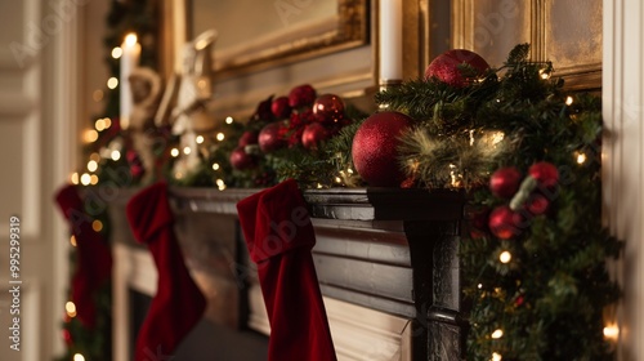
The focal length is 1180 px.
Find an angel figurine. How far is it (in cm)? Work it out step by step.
Pixel: (189, 101)
Edges: (178, 177), (201, 34)
Apparent size = sqrt((201 - 178)^2 + (177 - 34)^2) = 145 px
Actual size ≈ 31.9 cm
Depth = focal length * actual size / apparent size = 1180 * 31.9 / 145 = 259.6 cm
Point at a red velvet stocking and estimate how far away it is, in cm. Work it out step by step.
Pixel: (85, 255)
Edges: (75, 186), (95, 324)
Apparent size = sqrt((95 - 75)^2 + (324 - 186)^2) = 139 px
Actual size ≈ 37.2 cm
Depth = focal length * actual size / apparent size = 1180 * 37.2 / 139 = 315.8 cm
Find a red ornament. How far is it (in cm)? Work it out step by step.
Pixel: (380, 148)
Edges: (372, 186), (385, 112)
Apparent size = sqrt((385 - 372)^2 + (186 - 112)^2) = 75 px
Actual size ≈ 11.6 cm
Depth = focal length * actual size / apparent size = 1180 * 11.6 / 75 = 182.5 cm
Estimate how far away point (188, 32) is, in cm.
299.8
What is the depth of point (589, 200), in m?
1.690
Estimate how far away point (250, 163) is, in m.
2.192
